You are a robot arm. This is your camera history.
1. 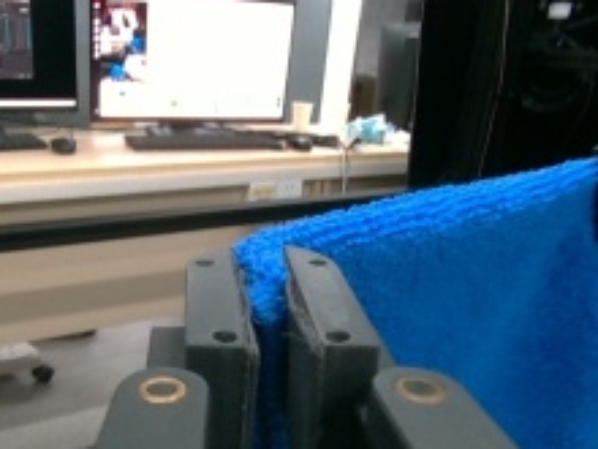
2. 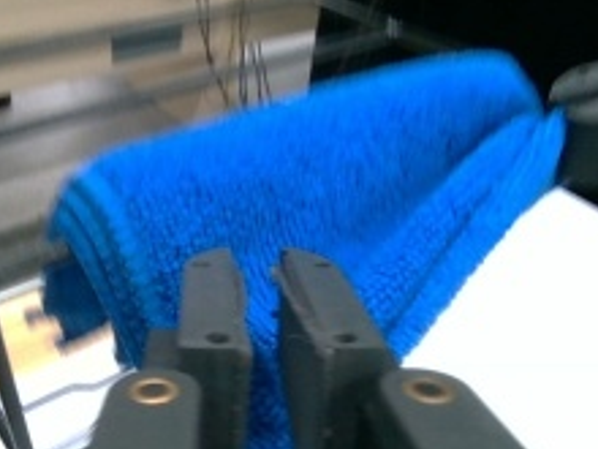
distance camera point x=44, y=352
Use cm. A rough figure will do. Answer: Roughly 42 cm from the viewpoint.
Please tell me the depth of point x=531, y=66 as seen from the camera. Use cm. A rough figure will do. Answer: Close to 150 cm.
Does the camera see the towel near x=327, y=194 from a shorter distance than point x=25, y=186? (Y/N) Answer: Y.
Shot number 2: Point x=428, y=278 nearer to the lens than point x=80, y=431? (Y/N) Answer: Y.
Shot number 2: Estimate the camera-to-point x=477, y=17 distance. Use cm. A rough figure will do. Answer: Estimated at 159 cm.
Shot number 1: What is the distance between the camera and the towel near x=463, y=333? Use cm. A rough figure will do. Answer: Roughly 16 cm from the viewpoint.
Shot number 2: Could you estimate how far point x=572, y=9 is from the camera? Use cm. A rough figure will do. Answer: 141 cm or so.
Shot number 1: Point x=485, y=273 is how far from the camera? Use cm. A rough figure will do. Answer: I'd say 16 cm.
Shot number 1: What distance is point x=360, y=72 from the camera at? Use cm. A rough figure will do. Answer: 559 cm, roughly.
